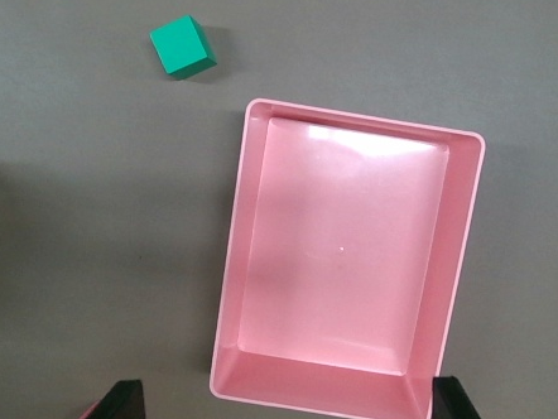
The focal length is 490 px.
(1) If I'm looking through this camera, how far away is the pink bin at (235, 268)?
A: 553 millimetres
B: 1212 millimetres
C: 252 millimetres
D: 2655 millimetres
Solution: A
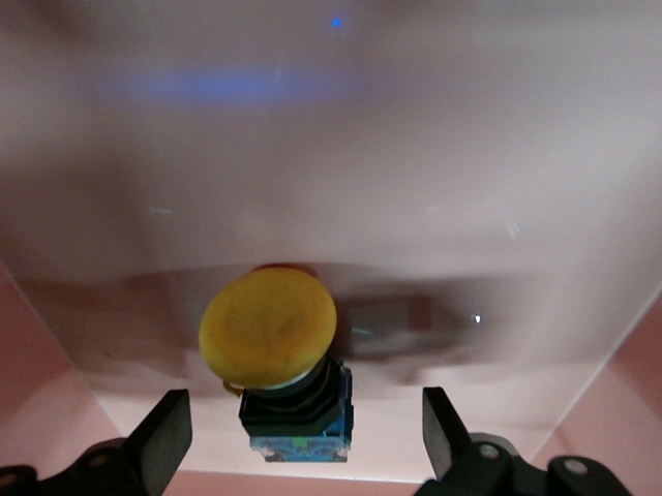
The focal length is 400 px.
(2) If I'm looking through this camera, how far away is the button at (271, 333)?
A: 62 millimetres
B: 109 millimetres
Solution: B
